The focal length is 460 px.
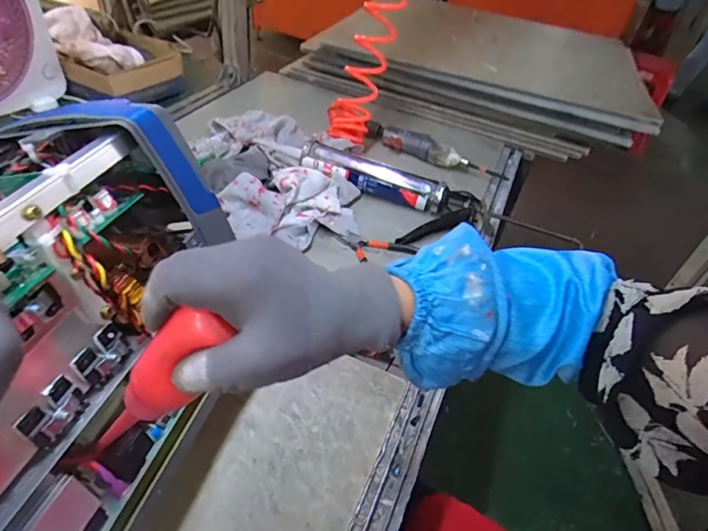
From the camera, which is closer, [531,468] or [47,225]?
[47,225]

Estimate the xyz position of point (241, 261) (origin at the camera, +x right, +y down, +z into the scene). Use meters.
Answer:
(-0.061, -0.002, 0.250)

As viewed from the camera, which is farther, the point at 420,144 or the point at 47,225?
the point at 420,144

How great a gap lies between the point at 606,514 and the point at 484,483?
324mm

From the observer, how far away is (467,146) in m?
1.125

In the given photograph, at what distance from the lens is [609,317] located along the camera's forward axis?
0.317 metres

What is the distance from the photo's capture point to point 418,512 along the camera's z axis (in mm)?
657

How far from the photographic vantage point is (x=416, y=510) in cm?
65.8

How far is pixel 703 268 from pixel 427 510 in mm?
765

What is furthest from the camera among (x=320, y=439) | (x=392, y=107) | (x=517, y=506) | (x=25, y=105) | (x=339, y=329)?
(x=517, y=506)

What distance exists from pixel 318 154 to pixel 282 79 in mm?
492

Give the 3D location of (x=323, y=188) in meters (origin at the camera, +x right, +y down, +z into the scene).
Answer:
(-0.049, -0.125, 0.750)

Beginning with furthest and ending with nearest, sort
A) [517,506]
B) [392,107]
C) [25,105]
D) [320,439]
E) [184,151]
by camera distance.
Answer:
[517,506], [392,107], [25,105], [320,439], [184,151]

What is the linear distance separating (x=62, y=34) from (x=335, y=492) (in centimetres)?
109.9

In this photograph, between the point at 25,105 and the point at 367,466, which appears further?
the point at 25,105

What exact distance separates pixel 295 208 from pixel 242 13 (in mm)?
588

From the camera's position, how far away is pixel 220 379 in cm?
24.5

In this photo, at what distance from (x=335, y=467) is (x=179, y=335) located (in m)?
0.256

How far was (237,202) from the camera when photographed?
685 mm

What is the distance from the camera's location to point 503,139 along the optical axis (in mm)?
1081

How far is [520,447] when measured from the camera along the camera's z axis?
130.0 cm

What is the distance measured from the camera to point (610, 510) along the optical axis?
1.236 m

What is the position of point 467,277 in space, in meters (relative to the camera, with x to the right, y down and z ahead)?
(0.071, 0.007, 0.290)
